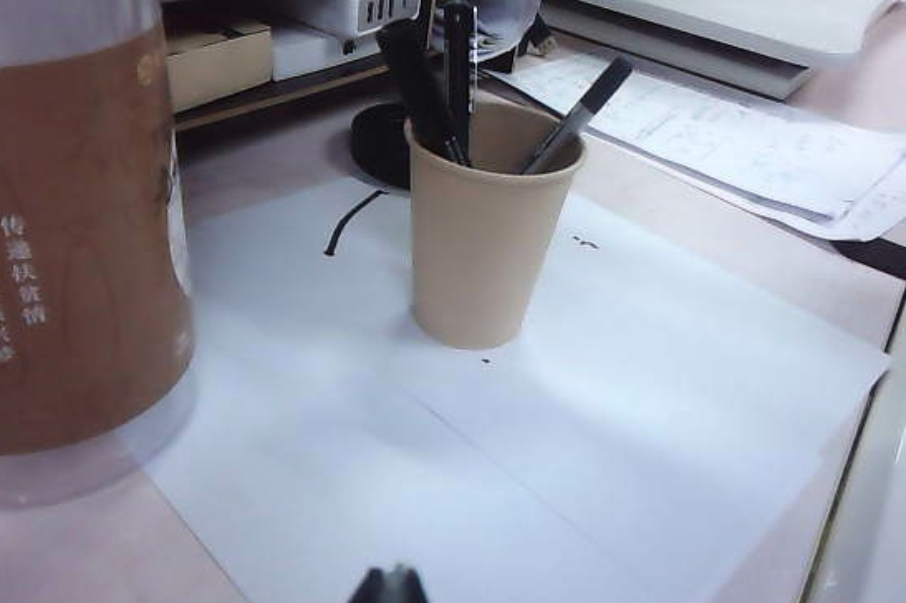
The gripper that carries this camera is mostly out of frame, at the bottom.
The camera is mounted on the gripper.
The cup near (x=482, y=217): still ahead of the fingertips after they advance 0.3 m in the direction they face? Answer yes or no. No
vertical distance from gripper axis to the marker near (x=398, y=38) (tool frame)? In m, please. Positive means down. -0.029
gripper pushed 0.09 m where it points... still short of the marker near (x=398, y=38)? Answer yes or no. Yes
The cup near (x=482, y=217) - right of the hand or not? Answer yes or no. Yes
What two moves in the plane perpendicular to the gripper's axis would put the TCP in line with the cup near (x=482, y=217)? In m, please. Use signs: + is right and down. 0.012, 0.038
